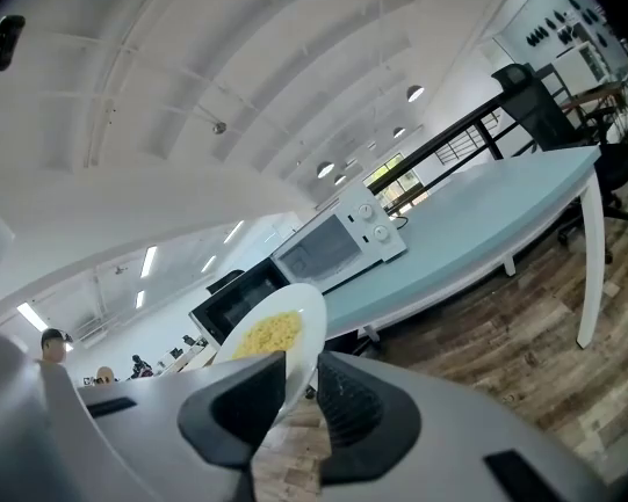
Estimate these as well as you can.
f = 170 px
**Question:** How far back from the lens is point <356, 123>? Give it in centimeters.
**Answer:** ~463.9 cm

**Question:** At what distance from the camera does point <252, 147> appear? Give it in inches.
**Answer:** ~143.7 in

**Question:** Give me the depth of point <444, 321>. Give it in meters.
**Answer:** ~0.991 m

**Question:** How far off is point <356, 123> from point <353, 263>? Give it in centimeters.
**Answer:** ~572.5 cm

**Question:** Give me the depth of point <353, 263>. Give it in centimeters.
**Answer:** ~59.5 cm

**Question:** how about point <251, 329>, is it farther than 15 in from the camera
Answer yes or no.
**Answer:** No

